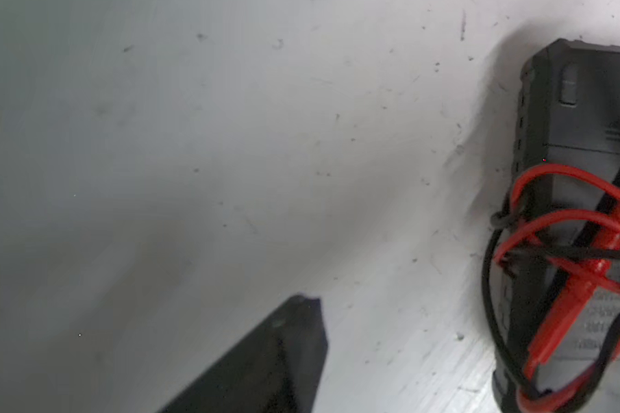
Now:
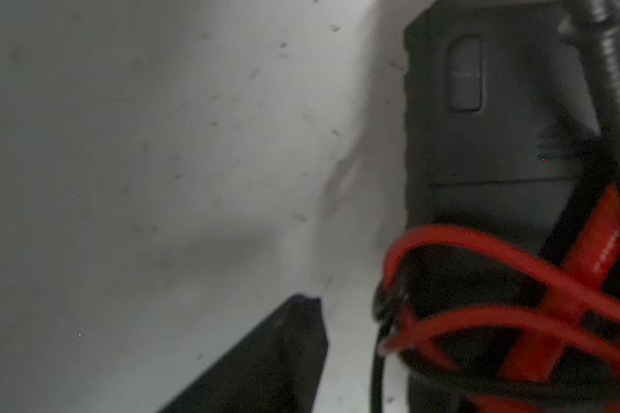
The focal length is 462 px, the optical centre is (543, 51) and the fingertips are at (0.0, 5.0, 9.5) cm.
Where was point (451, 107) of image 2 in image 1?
[560, 100]
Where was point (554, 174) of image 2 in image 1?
[613, 150]
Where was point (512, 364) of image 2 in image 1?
[592, 248]
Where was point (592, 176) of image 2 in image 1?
out of view
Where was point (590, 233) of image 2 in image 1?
out of view
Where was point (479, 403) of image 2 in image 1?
[571, 270]
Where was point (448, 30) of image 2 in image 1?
[561, 57]
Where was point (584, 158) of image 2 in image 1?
out of view
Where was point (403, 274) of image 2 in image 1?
[523, 197]
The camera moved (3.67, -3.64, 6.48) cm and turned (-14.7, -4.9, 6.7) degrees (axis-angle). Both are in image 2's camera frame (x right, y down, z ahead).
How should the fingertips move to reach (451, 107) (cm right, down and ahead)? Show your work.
Same point in image 1: (560, 100)
Lens distortion: small
With the camera's turn undone = (560, 100) rotated by (14.7, 4.9, -6.7) degrees = (599, -24)
Shift in x = 599 − 451 = 148 px
Pixels from centre = 599 − 543 = 56 px
Depth = (focal length × move right − pixels from centre × move ahead) / shift = (462 × 3.67 − 56 × 6.48) / 148 = (1695.54 − 362.88) / 148 = 1332.66 / 148 = 9.0 cm
Right of the camera = (x − centre x) × depth / focal length = (451 − 543) × 9.0 / 462 = -1.8 cm
Down from the camera = (y − centre y) × depth / focal length = (107 − 51) × 9.0 / 462 = 1.1 cm
From the fingertips = (right, down, depth) − fingertips = (-1.8, 1.1, 9.0) − (0.0, 5.0, 9.5) = (-1.8, -3.9, -0.5) cm
Between the fingers? no
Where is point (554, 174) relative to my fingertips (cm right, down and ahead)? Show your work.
Same point in image 1: (613, 150)
Lens distortion: small
With the camera's turn undone = (613, 150) rotated by (14.7, 4.9, -6.7) degrees = (657, 20)
Shift in y = 20 − 174 = -154 px
Pixels from centre = 20 − 51 = -31 px
Depth = (focal length × move down − pixels from centre × move ahead) / shift = (462 × (-3.64) − (-31) × 6.48) / (-154) = (-1681.68 − (-200.88)) / (-154) = -1480.8 / (-154) = 9.6 cm
Right of the camera ≈ 0.2 cm
Down from the camera ≈ 2.4 cm
From the fingertips = (right, down, depth) − fingertips = (0.2, 2.4, 9.6) − (0.0, 5.0, 9.5) = (0.2, -2.6, 0.1) cm
Between the fingers? no
